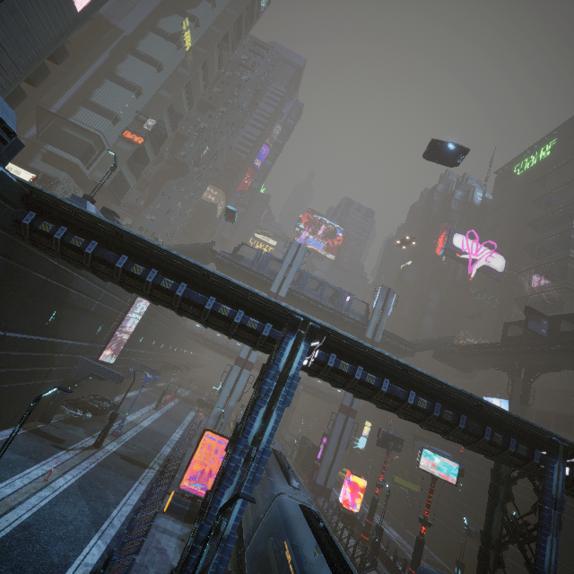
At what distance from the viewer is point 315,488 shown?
32312 millimetres

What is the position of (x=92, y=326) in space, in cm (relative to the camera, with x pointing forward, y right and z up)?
(2231, -1510, -303)

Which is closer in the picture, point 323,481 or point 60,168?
point 323,481

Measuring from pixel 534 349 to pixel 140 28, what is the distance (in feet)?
235

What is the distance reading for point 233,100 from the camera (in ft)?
233

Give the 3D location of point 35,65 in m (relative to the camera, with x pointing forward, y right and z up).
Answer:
(20.41, -17.89, 15.72)

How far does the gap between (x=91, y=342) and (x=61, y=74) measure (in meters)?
42.9

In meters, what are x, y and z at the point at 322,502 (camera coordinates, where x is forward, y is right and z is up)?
(29.12, 3.60, -21.89)

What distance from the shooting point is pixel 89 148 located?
40438 mm

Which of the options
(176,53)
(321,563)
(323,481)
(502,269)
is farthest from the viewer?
(502,269)

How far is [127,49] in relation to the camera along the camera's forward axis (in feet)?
147

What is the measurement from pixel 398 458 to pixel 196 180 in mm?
66353

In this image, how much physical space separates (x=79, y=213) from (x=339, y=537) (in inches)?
1141

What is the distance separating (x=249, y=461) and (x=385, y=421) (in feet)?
144

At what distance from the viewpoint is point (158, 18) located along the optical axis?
47.4 meters

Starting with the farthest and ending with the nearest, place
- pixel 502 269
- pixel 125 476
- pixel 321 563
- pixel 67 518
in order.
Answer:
pixel 502 269 → pixel 125 476 → pixel 67 518 → pixel 321 563

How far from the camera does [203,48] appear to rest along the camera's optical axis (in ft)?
168

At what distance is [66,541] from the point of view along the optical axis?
467 inches

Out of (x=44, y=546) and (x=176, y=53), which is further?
(x=176, y=53)

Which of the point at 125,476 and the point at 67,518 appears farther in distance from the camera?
the point at 125,476

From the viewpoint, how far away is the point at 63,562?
35.7 ft

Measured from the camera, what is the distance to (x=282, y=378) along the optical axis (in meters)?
14.4

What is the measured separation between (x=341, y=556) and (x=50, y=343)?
63.6ft
